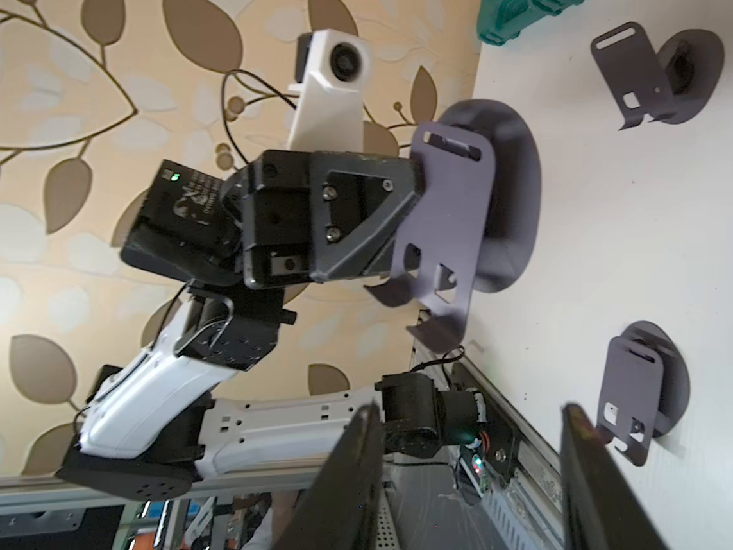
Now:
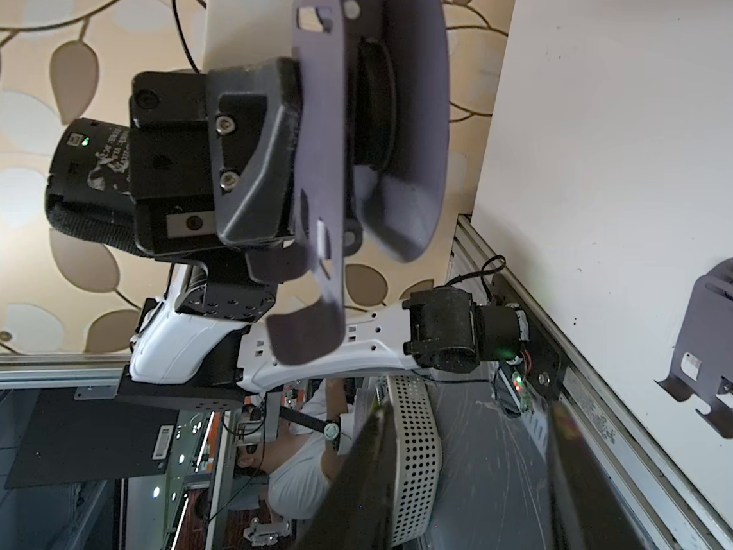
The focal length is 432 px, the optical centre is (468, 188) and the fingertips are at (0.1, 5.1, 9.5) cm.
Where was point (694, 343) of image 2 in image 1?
[611, 394]
